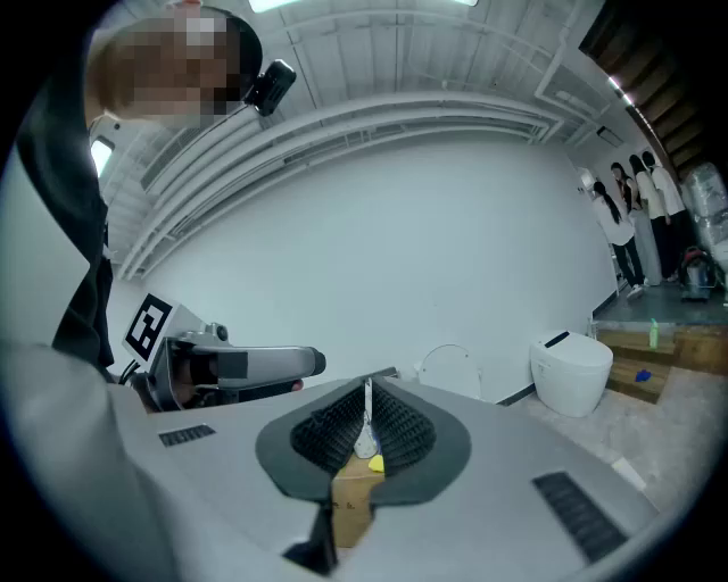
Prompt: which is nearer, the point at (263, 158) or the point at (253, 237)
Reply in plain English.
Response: The closer one is the point at (263, 158).

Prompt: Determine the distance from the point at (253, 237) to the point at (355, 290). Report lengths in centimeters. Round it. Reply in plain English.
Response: That's roughly 111 centimetres.

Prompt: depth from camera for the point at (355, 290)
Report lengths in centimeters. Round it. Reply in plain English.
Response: Its depth is about 127 centimetres.

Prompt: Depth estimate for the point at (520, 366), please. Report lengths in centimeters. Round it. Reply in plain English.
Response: The depth is 111 centimetres.

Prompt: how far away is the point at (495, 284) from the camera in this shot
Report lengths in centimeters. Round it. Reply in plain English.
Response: It's 117 centimetres away.

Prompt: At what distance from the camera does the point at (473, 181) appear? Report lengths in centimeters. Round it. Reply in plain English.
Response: That's 124 centimetres.

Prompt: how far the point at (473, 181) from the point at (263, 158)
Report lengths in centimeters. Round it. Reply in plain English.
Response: About 185 centimetres, straight-line.

